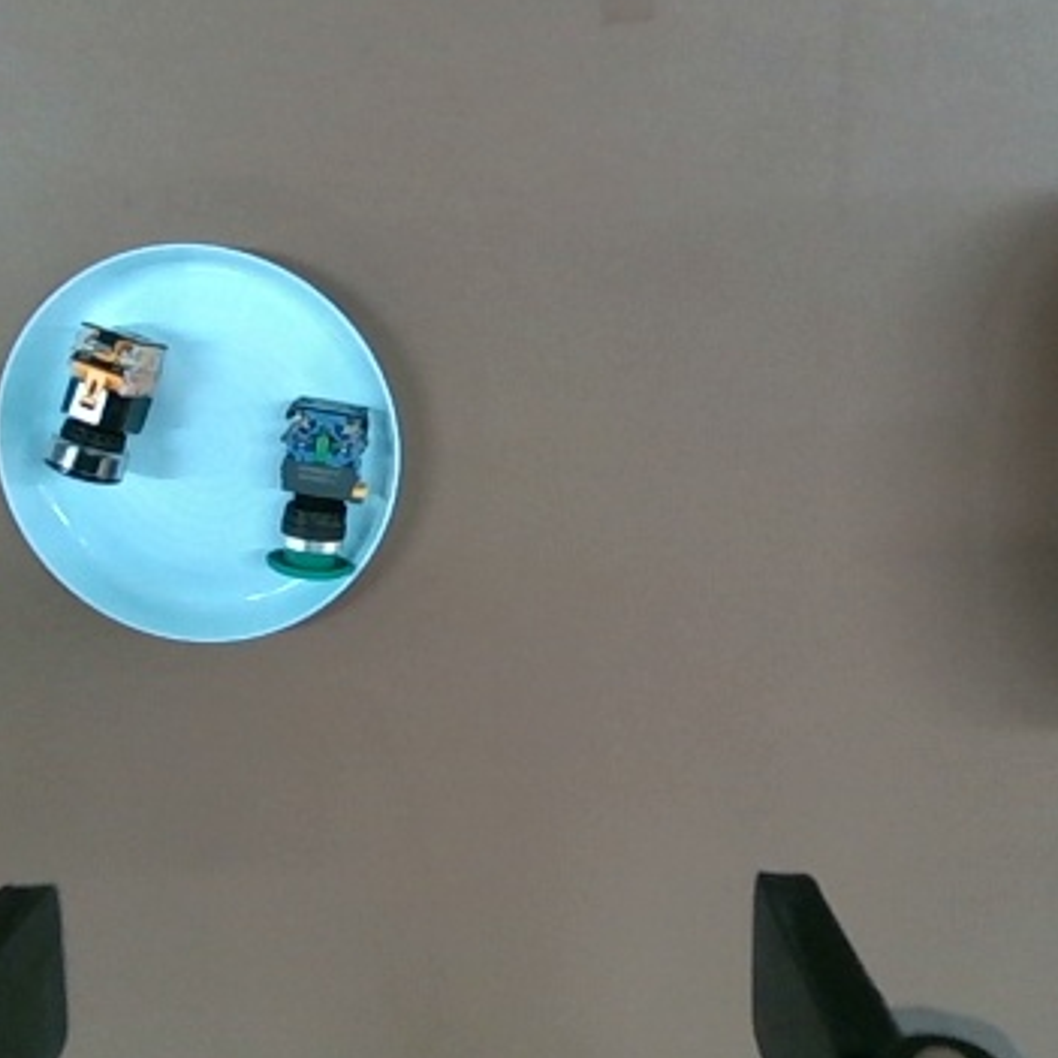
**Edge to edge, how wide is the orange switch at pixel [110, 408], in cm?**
Something like 3.5 centimeters.

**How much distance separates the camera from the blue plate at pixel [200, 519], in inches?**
Roughly 21.5 inches from the viewpoint.

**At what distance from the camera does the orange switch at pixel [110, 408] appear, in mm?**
Close to 501 millimeters.

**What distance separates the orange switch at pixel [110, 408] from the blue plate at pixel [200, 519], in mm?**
Best guess: 73 millimeters.

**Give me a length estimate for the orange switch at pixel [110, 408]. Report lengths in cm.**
I'd guess 6.5 centimeters.

